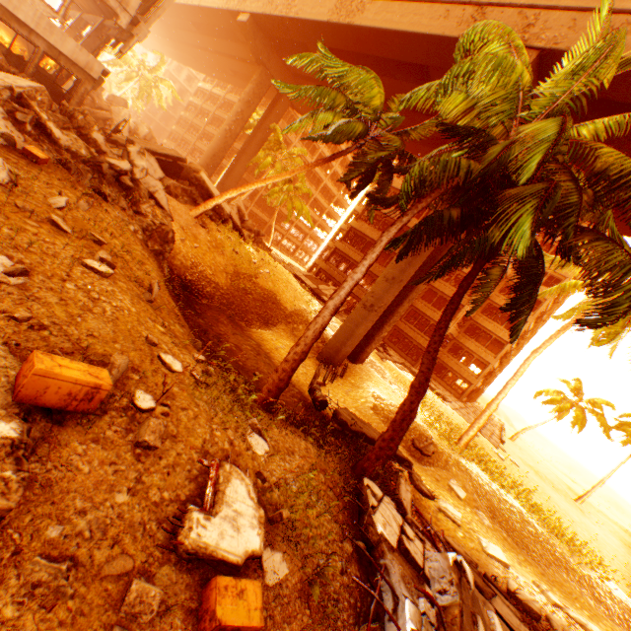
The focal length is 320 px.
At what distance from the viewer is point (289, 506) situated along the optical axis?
4531mm

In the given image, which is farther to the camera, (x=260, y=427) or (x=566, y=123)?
(x=566, y=123)

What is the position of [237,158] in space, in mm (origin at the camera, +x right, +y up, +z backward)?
(-8276, 16604, -33312)

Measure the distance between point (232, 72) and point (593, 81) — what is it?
48.5 m

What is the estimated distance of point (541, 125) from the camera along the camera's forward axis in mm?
6906

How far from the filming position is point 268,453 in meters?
5.22

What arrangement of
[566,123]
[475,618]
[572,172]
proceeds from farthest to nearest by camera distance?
[572,172]
[566,123]
[475,618]

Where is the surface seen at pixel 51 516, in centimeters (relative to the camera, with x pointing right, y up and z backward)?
(-220, -168, -264)

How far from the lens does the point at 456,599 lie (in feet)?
11.2

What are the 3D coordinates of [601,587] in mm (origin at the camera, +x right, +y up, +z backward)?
(12681, -12026, -13969)

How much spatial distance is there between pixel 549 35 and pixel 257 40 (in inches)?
951

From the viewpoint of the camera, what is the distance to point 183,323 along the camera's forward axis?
8.19m

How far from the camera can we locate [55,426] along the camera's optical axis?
126 inches

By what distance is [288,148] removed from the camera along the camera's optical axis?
49.0 m

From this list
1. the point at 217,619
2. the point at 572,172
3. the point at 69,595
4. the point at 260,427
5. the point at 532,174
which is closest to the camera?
the point at 69,595

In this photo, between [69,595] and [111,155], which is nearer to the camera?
[69,595]

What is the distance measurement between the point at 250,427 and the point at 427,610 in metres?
3.58

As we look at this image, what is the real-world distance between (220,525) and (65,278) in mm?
4286

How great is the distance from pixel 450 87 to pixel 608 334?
50.9 feet

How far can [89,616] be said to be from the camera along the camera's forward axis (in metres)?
2.34

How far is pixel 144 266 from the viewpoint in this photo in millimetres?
8234

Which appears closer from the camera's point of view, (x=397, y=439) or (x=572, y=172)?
(x=397, y=439)

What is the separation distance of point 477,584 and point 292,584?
251 inches
